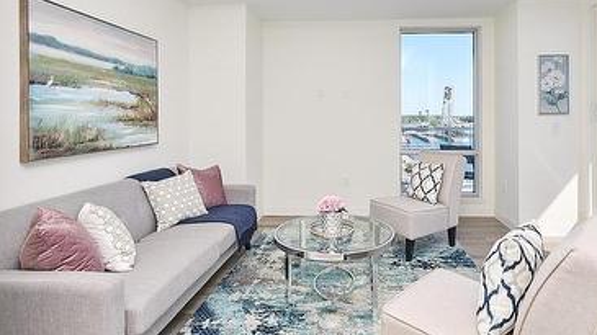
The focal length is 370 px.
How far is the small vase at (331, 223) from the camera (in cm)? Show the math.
Endpoints: (332, 211), (332, 238)
True size ≈ 18.5 cm
Apparent size = 238 − 211 = 27 px
Distance from the camera = focal length × true size / apparent size = 370 × 18.5 / 27 = 253.5 cm
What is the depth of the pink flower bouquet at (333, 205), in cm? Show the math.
Endpoints: (316, 205), (344, 203)
True size ≈ 19.5 cm
Apparent size = √((344 − 316)² + (205 − 203)²) = 28 px
Distance from the camera = focal length × true size / apparent size = 370 × 19.5 / 28 = 257.7 cm
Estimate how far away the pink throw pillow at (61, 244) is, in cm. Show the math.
Endpoints: (18, 255), (101, 254)
True size ≈ 38.0 cm
Apparent size = √((101 − 18)² + (255 − 254)²) = 83 px
Distance from the camera = focal length × true size / apparent size = 370 × 38.0 / 83 = 169.4 cm
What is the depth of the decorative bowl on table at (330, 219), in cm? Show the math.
Endpoints: (333, 194), (333, 239)
True size ≈ 31.0 cm
Apparent size = 239 − 194 = 45 px
Distance from the camera = focal length × true size / apparent size = 370 × 31.0 / 45 = 254.9 cm
